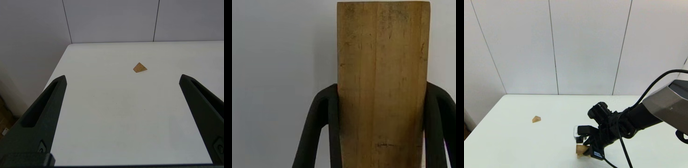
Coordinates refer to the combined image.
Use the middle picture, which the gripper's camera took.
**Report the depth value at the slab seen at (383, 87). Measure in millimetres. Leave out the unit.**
121

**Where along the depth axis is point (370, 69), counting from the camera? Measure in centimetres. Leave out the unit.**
12.0

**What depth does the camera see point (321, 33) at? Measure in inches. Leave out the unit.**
7.6

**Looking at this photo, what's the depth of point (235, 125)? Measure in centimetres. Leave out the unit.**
19.1

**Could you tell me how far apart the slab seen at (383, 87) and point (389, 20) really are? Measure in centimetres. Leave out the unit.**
2.4

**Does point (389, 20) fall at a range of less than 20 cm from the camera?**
Yes.

